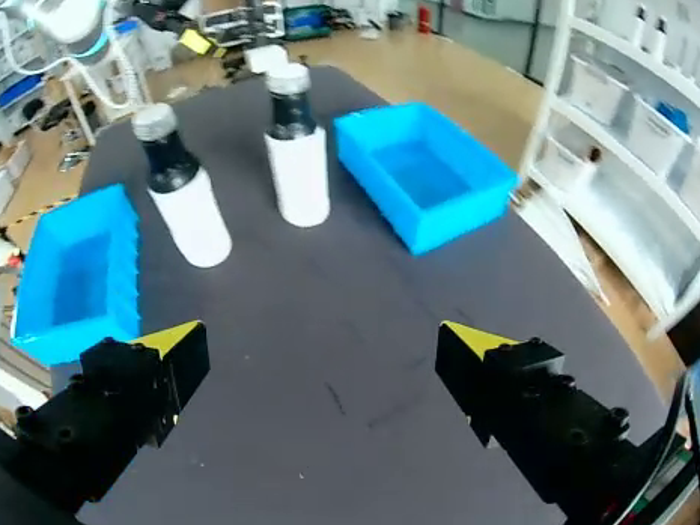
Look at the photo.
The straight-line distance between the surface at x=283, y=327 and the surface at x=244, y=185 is 24.3cm.
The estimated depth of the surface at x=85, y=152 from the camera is 179.8cm.
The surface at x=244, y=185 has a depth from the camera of 45.6cm.
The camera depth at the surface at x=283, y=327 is 32.5cm.
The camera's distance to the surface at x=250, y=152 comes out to 50.9cm.
